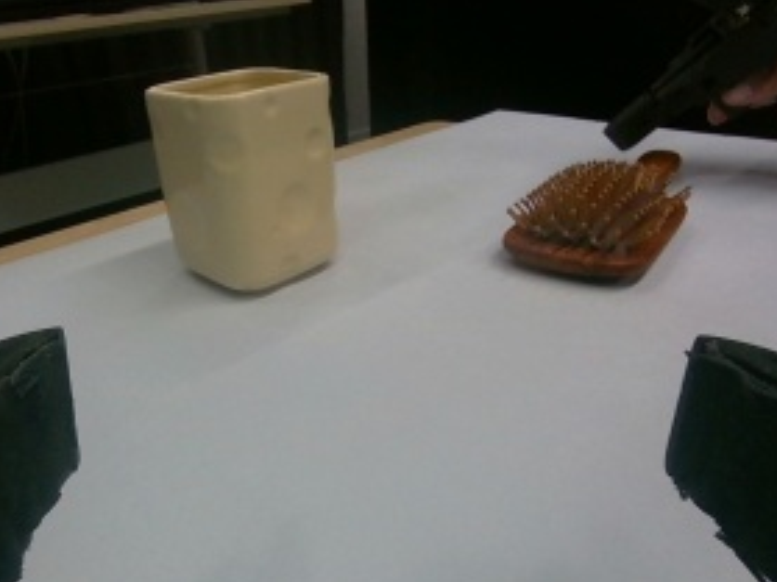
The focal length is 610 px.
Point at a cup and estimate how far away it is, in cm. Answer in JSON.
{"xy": [243, 137], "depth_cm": 30.3}
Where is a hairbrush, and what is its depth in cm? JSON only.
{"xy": [600, 215], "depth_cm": 34.6}
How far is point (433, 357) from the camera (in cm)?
28.3
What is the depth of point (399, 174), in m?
0.542
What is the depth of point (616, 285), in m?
0.332
